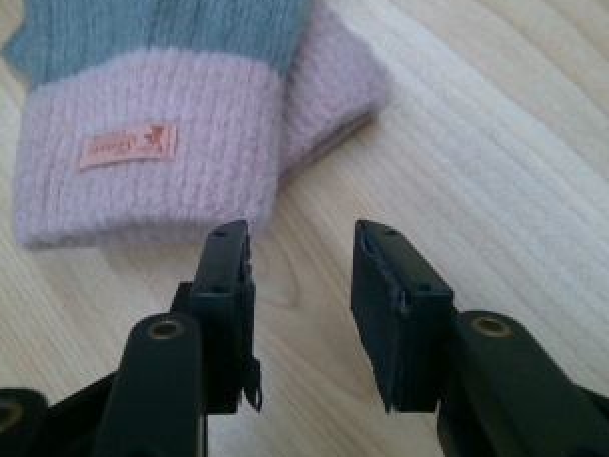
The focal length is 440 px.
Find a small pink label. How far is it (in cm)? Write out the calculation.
Location: (145, 141)
Endpoints: (82, 150), (176, 139)
Size in pixels = √((176 - 82)² + (150 - 139)²) = 95 px
Real size ≈ 2.7 cm
Distance from the camera = focal length × real size / size in pixels = 440 × 2.7 / 95 = 12.5 cm
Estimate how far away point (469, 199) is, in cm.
14.1
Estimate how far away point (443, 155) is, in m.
0.144
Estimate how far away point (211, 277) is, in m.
0.076
